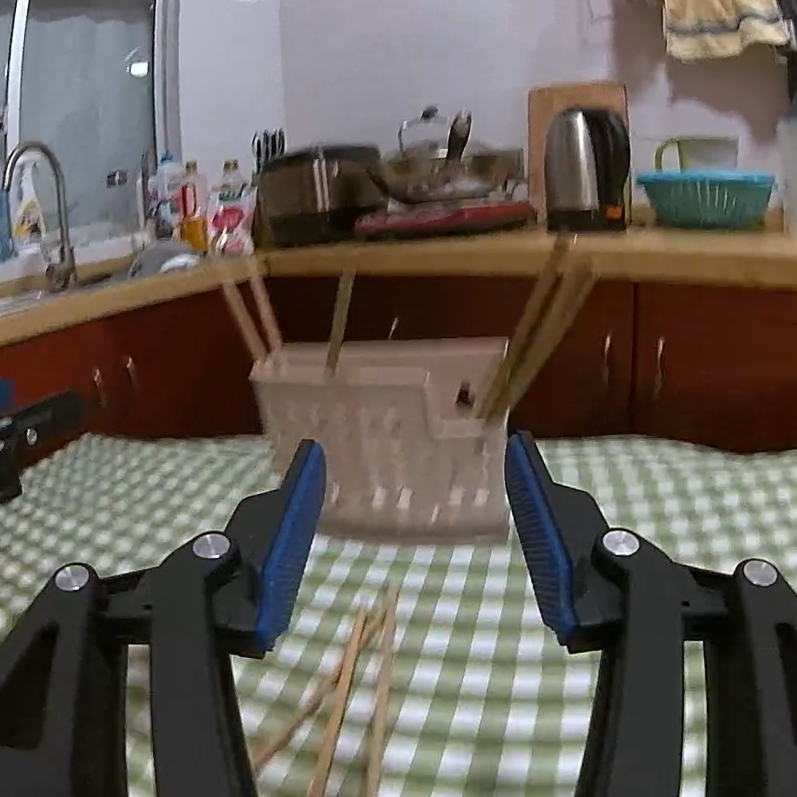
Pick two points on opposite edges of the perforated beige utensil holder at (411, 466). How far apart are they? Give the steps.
Real size ~ 15.7 cm
Edges: (377, 342), (383, 538)
Size in pixels = sqrt((383 - 377)**2 + (538 - 342)**2) = 196 px
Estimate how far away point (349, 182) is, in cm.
110.3
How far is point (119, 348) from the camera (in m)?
0.739
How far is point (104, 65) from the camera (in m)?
1.253
